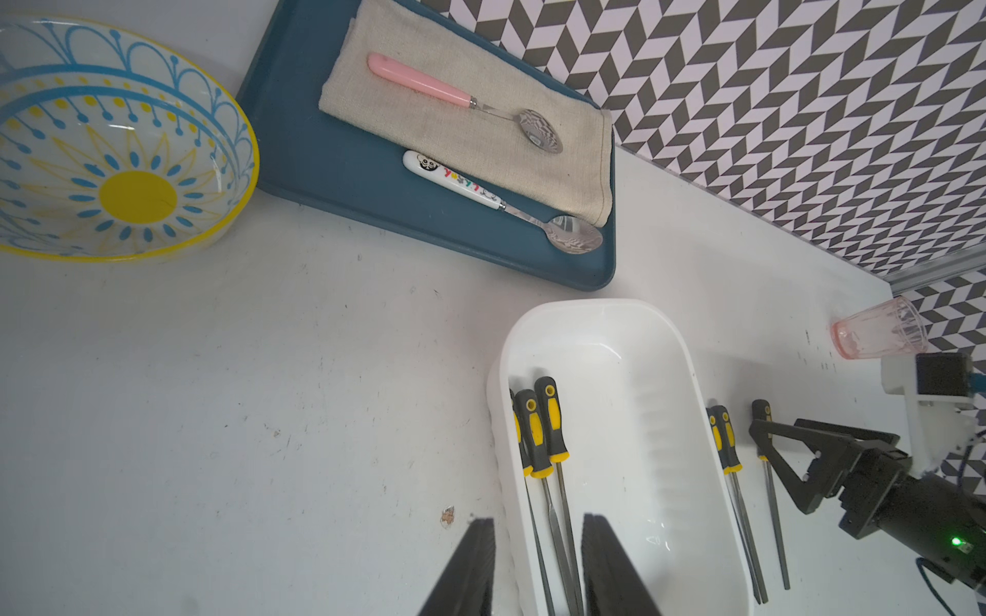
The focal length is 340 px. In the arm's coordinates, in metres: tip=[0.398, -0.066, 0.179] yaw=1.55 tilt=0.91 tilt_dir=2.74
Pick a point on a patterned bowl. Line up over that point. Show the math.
Patterned bowl: at (128, 142)
Going straight down, the gripper lands at: (409, 484)
Offset right in the picture ≈ -0.195 m
Offset up in the picture ≈ 0.195 m
Picture right, in the arm's axes = (cos(yaw), sin(yaw)) = (cos(1.55), sin(1.55)) = (0.021, 1.000)
Picture up, in the arm's axes = (-sin(yaw), cos(yaw)) = (-1.000, 0.021)
Move = offset right × picture right + offset up × picture up = -0.195 × (0.021, 1.000) + 0.195 × (-1.000, 0.021) = (-0.199, -0.191) m
Target = tip + move = (0.398, -0.066) + (-0.199, -0.191) = (0.199, -0.257) m
Length of the move = √((-0.199)² + (-0.191)²) = 0.276 m
Lined up before moving (within 0.02 m)? 0.276 ≥ 0.02, so no
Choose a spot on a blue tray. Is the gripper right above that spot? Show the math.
Blue tray: at (334, 168)
Going straight down, the gripper lands at: (409, 484)
Offset right in the picture ≈ -0.082 m
Offset up in the picture ≈ 0.222 m
Picture right, in the arm's axes = (cos(yaw), sin(yaw)) = (cos(1.55), sin(1.55)) = (0.021, 1.000)
Picture up, in the arm's axes = (-sin(yaw), cos(yaw)) = (-1.000, 0.021)
Move = offset right × picture right + offset up × picture up = -0.082 × (0.021, 1.000) + 0.222 × (-1.000, 0.021) = (-0.224, -0.077) m
Target = tip + move = (0.398, -0.066) + (-0.224, -0.077) = (0.174, -0.143) m
Length of the move = √((-0.224)² + (-0.077)²) = 0.237 m
Lined up (within 0.02 m)? 0.237 ≥ 0.02, so no
